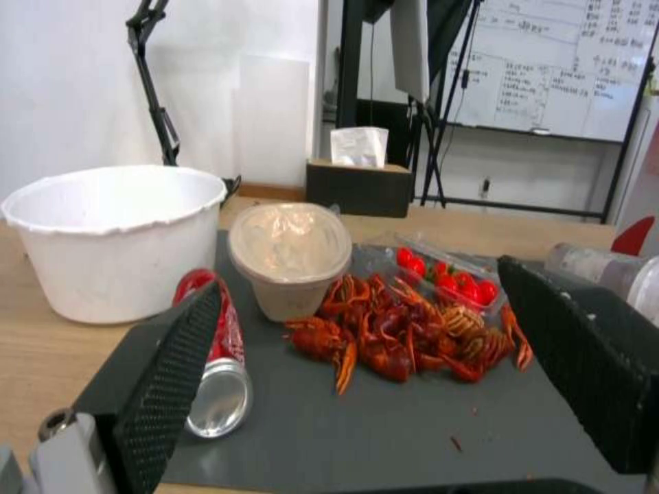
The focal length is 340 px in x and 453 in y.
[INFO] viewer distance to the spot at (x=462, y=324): 14.9 inches
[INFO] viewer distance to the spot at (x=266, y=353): 13.7 inches
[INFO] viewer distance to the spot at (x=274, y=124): 29.2 inches
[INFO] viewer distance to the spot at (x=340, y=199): 28.5 inches
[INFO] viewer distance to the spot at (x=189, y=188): 19.9 inches
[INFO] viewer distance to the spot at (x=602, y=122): 97.6 inches
